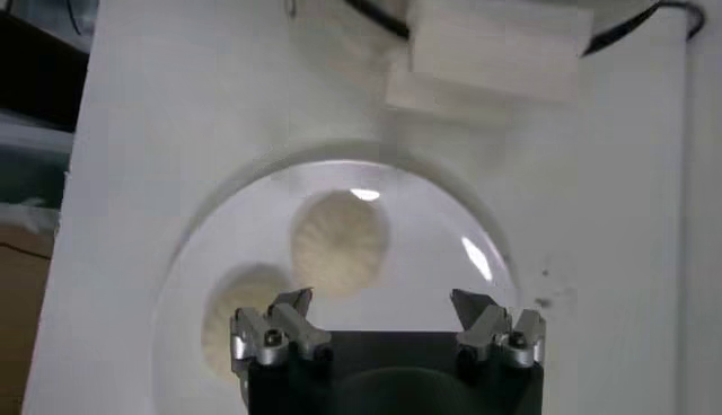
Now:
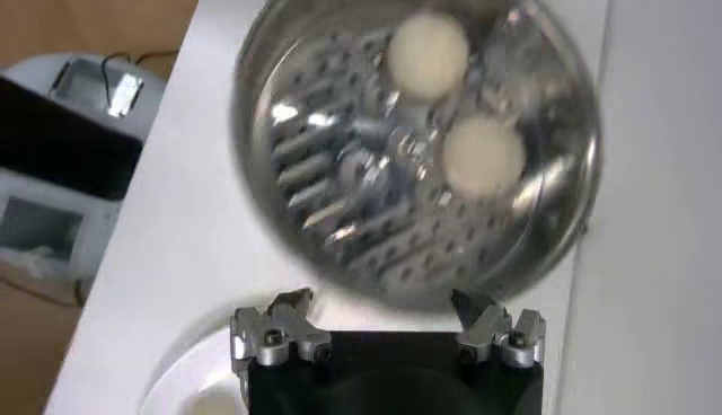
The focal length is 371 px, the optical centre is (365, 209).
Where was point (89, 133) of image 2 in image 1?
[59, 52]
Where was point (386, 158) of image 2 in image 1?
out of view
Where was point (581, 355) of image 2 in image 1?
out of view
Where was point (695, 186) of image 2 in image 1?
out of view
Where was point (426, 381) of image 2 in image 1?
on the gripper
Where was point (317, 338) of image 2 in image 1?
on the gripper
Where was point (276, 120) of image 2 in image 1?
out of view
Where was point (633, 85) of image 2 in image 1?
out of view
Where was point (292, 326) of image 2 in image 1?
on the gripper
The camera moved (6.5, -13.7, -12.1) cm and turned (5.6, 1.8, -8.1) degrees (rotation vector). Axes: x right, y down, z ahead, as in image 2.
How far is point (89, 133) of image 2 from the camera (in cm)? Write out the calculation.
In image 1: (59, 52)
Lens distortion: small
Corrected for the turn = (59, 52) rotated by (-5.6, -1.8, 8.1) degrees = (75, 49)
Shift in y = 49 - 133 = -84 px
Pixels from centre = 49 - 209 = -160 px
Depth = (focal length × move down - pixels from centre × move ahead) / shift = (371 × (-13.7) - (-160) × (-12.1)) / (-84) = (-5082.7 - 1936) / (-84) = -7018.7 / (-84) = 83.6 cm
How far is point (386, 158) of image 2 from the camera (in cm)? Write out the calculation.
In image 1: out of view, so can't triangulate
Estimated depth ≈ 34.7 cm
